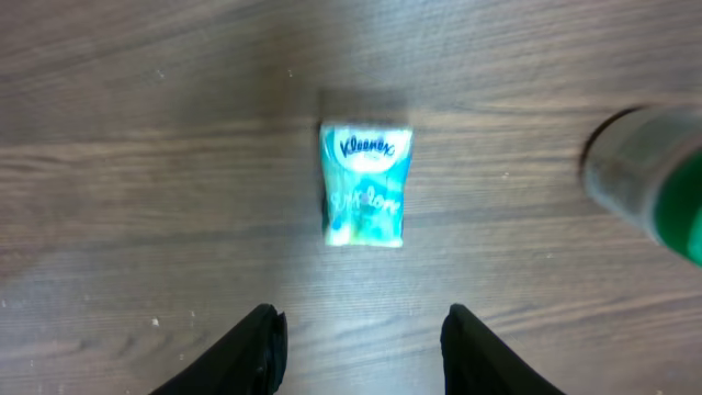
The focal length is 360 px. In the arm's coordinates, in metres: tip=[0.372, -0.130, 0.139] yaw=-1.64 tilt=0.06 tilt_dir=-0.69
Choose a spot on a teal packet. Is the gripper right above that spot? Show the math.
Teal packet: pixel (366, 151)
Spot straight below the gripper: (344, 177)
Error right in the image ≈ 0.012 m
Error up in the image ≈ 0.015 m
Image right, in the arm's axes = (cos(yaw), sin(yaw)) = (cos(-1.64), sin(-1.64)) = (-0.069, -0.998)
Image up, in the arm's axes = (-sin(yaw), cos(yaw)) = (0.998, -0.069)
Move = error right * image right + error up * image up = 0.012 * (-0.069, -0.998) + 0.015 * (0.998, -0.069) = (0.014, -0.013) m
Goal = tip + move = (0.372, -0.130) + (0.014, -0.013) = (0.386, -0.143) m
Distance to move = sqrt(0.014^2 + (-0.013)^2) = 0.019 m
Lined up (within 0.02 m)? 0.019 < 0.02, so yes
